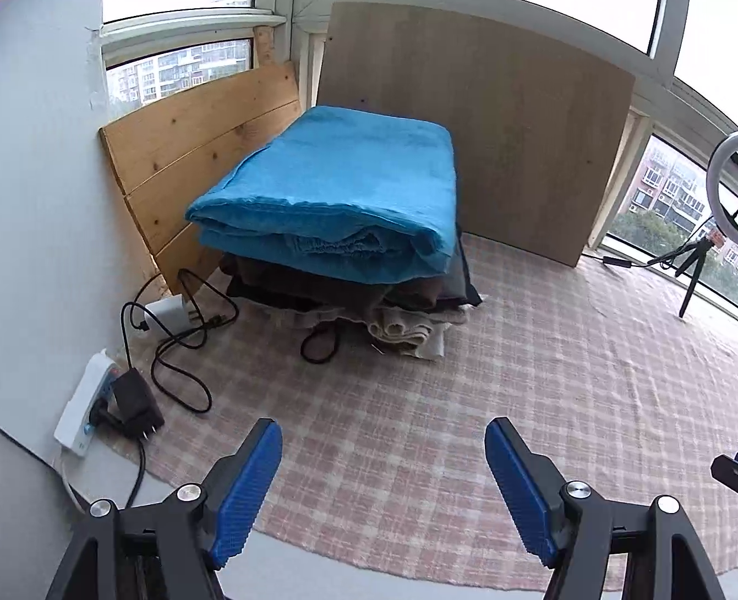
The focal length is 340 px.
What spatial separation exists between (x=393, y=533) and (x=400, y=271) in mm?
235

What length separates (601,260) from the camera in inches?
23.32

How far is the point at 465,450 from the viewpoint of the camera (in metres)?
0.310

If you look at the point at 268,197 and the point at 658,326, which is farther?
the point at 658,326

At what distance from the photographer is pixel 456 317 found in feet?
1.222

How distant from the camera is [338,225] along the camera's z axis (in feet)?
0.888

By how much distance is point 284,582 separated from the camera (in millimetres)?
207

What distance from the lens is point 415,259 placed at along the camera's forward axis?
28.6 cm

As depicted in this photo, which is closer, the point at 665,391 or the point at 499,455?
the point at 499,455

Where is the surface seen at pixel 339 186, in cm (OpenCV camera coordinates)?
(-2.7, -10.1, 28.9)

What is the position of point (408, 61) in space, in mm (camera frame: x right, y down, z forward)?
(58, -398, 454)

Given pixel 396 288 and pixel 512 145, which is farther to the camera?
pixel 512 145

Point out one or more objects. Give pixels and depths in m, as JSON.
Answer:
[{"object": "tabletop", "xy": [390, 596], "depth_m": 0.204}, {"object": "checked pink cloth", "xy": [500, 398], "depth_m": 0.357}]

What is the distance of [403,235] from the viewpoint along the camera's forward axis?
279 mm

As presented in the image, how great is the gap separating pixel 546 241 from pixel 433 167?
0.311m

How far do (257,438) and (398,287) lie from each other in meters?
0.241

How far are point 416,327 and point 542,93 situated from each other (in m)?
0.426

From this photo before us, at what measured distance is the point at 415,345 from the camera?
15.20 inches
